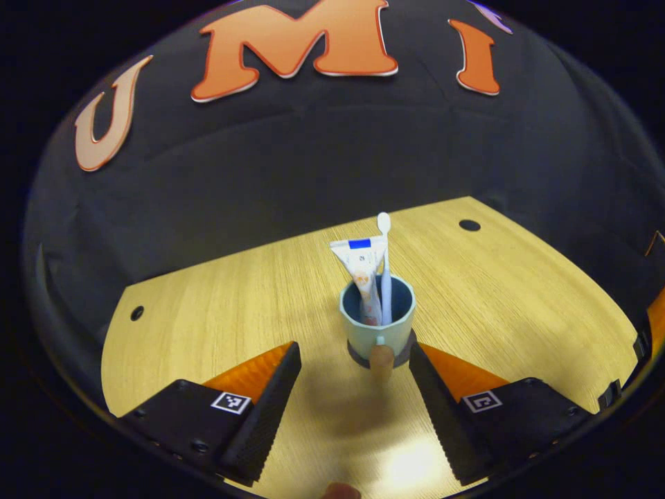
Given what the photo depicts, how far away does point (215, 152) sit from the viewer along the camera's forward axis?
297 mm

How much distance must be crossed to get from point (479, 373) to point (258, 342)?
25.3 cm

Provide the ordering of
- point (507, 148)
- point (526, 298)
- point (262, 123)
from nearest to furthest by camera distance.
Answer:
point (526, 298) → point (262, 123) → point (507, 148)

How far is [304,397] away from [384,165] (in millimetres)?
436

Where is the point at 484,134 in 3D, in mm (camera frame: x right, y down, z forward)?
(329, -297, 340)

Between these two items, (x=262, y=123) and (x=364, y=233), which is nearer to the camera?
(x=262, y=123)

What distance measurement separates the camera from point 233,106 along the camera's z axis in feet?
0.818

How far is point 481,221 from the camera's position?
397 mm

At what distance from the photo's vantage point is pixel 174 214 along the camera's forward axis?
34.7cm

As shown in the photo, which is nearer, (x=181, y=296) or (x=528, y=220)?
(x=181, y=296)

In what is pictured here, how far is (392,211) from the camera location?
1.550 ft

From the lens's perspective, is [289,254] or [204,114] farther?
[289,254]

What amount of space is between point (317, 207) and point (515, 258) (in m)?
0.390

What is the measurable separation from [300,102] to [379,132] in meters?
0.151

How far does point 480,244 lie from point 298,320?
1.126 feet

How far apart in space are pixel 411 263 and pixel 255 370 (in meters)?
0.287

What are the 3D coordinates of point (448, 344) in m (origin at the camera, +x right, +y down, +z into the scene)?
(0.129, 0.122, 0.204)

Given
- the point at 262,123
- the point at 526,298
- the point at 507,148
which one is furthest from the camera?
the point at 507,148

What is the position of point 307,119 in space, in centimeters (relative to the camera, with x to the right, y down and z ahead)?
(-4.5, -23.7, 29.9)

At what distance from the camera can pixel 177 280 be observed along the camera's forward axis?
0.388 meters

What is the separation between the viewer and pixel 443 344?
20.5 cm

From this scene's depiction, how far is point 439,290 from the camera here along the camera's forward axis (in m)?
0.276

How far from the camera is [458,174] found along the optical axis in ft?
1.429
